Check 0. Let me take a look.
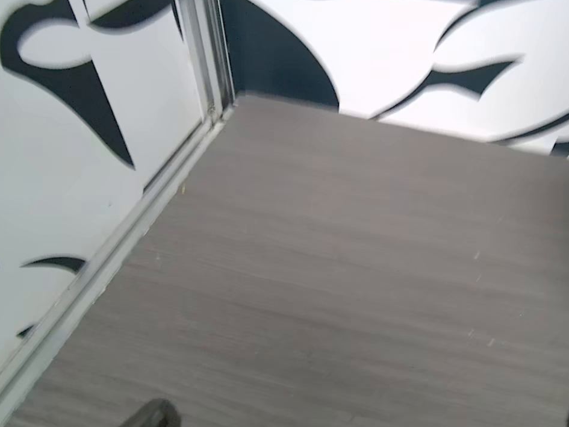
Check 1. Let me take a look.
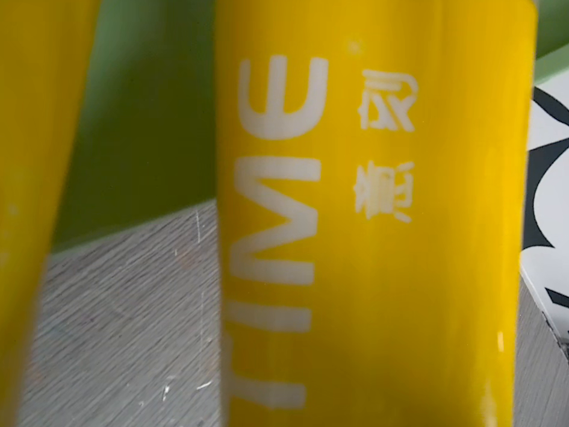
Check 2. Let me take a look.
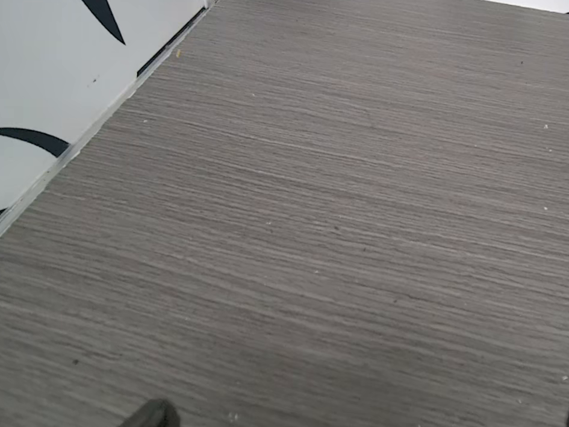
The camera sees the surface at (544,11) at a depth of 12.9 inches.
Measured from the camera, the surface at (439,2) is 13.8 inches away.
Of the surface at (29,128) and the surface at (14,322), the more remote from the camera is the surface at (29,128).
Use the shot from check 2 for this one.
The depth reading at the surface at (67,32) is 12.8 inches.
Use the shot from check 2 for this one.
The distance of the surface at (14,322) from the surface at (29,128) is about 6.2 inches.
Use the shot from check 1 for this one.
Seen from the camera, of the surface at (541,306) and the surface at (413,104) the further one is the surface at (541,306).
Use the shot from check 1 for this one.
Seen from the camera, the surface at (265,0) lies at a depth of 2.4 inches.
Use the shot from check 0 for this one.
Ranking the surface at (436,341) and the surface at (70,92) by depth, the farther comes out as the surface at (70,92).
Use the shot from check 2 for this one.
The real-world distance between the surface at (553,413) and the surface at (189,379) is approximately 5.8 inches.
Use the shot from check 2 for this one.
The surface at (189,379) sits 7.1 inches from the camera.
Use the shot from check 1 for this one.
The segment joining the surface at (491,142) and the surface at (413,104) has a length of 0.5 inches.
